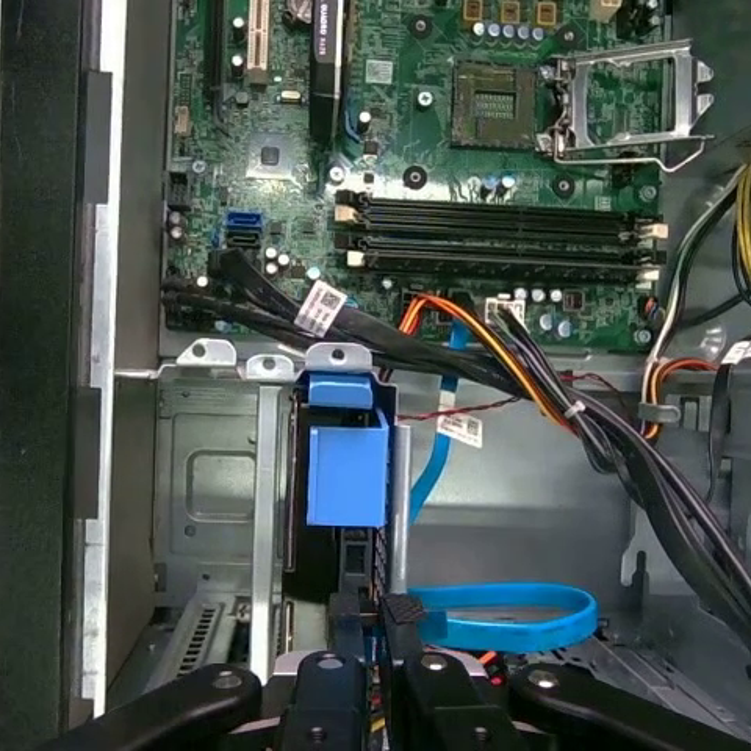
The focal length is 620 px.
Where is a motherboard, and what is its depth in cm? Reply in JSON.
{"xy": [360, 144], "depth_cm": 30.5}
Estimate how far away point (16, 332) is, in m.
0.143
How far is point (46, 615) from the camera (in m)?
0.144
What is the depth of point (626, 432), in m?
0.249
